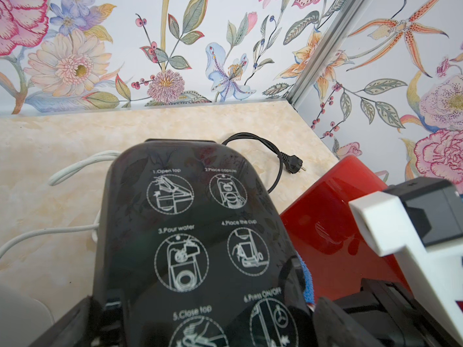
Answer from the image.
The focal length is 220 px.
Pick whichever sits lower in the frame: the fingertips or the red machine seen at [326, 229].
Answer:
the fingertips
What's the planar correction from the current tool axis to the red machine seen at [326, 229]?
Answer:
15 cm right, 8 cm down
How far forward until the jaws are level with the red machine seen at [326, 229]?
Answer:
15 cm
